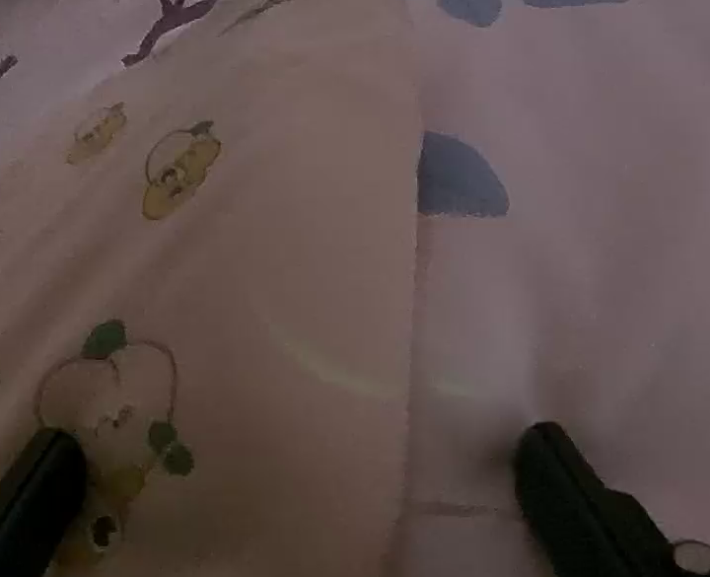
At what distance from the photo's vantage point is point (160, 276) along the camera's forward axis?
0.111m

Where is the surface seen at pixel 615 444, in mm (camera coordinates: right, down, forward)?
(41, 25, 88)

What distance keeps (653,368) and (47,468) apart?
10.2 centimetres

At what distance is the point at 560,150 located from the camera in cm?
13.4

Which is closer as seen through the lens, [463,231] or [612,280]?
[612,280]

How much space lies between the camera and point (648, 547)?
6.8cm

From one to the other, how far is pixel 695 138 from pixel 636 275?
1.75 inches

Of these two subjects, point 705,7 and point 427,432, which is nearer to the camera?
point 427,432

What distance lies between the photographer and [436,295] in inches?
4.70

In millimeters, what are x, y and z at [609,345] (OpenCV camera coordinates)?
(44, 10, 98)

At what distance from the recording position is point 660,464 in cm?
8.4

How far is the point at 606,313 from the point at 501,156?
0.052 meters

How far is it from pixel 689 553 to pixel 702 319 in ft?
0.147

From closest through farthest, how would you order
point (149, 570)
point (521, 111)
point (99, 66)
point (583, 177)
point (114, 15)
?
point (149, 570) → point (583, 177) → point (521, 111) → point (99, 66) → point (114, 15)

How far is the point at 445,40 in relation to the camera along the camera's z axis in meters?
0.179

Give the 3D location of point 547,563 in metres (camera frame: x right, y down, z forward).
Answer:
(0.029, 0.041, 0.081)

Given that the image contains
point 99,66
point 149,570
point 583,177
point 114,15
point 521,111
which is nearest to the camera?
point 149,570

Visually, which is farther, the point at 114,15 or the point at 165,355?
the point at 114,15

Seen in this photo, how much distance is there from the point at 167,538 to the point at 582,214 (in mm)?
99

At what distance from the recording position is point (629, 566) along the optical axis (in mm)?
66

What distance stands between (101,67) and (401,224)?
0.763ft

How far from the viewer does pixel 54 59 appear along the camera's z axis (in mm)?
313

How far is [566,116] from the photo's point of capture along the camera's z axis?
14.1cm
